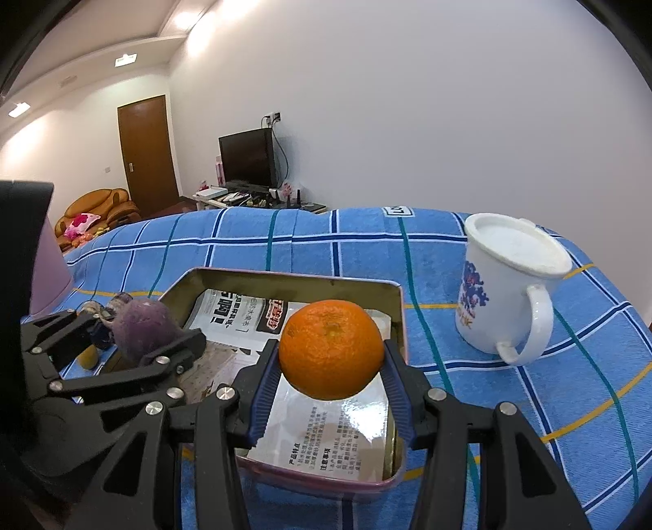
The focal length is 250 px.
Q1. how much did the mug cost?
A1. can't tell from the photo

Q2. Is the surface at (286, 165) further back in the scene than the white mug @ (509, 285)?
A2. yes

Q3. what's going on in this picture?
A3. a black gripper is holding an orange over a newspaper-lined tray on a blue checked cloth, with a white mug nearby and a room in the background.

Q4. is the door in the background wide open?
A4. no, the door is closed.

